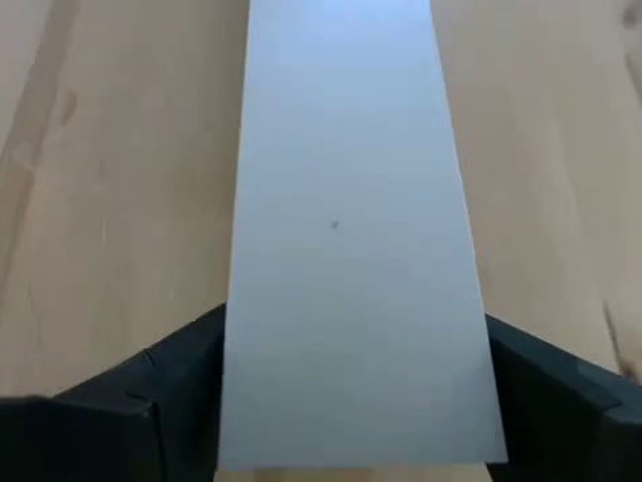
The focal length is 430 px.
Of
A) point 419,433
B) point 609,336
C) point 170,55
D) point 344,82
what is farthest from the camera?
point 170,55

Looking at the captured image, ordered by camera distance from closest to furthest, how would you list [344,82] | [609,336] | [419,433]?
1. [419,433]
2. [344,82]
3. [609,336]

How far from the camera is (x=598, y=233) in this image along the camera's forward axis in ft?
0.588

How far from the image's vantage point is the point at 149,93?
178 millimetres

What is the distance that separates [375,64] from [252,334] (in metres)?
0.072

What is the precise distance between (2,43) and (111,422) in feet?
0.667

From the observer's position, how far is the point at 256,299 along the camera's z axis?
0.082 meters

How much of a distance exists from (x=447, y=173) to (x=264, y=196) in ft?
0.133

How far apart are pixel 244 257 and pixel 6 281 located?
112mm

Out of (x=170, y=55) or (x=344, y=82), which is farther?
(x=170, y=55)

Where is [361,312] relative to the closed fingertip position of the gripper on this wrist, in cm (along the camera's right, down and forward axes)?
(0.1, -0.7, -2.8)

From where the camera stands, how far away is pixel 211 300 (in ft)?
0.497

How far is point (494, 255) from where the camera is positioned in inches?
6.70

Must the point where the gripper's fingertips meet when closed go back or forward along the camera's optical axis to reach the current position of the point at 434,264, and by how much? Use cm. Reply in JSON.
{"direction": "back", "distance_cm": 2.3}

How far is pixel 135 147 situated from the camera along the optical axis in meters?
0.169

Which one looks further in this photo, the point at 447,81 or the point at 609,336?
the point at 447,81

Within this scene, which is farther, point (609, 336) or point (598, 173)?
point (598, 173)

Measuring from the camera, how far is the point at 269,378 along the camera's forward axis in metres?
0.076

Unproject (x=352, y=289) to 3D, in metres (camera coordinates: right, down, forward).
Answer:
(0.006, 0.009, 0.084)

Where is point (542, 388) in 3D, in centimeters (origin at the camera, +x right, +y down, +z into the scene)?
(3.5, 2.3, 6.8)

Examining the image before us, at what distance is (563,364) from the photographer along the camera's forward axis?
72 mm

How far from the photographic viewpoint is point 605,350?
0.162 m

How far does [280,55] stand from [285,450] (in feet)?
0.295

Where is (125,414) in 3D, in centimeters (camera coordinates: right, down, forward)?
(-2.2, 1.9, 4.7)

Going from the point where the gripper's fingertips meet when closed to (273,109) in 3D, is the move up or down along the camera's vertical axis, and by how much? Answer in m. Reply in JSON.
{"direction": "up", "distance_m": 0.051}

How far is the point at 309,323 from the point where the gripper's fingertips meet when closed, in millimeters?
31

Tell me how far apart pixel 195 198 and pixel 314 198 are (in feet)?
0.284
